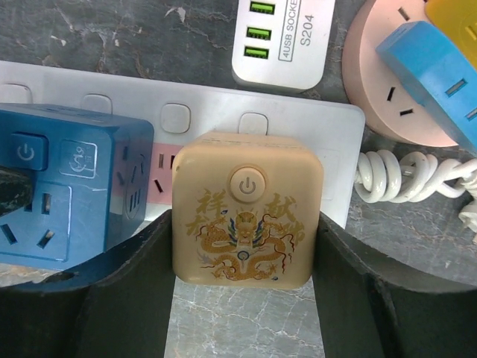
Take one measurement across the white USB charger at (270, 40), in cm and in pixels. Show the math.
True size ≈ 4.8 cm
Endpoints: (235, 36), (327, 47)
Apparent size = √((327 - 235)² + (47 - 36)²) = 93 px
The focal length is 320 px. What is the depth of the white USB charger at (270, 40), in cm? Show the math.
Distance = focal length · true size / apparent size = 320 · 4.8 / 93 = 16.5 cm
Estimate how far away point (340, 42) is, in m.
0.195
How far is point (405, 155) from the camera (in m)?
0.210
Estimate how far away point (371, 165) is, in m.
0.185
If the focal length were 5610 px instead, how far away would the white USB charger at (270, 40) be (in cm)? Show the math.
Distance = focal length · true size / apparent size = 5610 · 4.8 / 93 = 289.5 cm
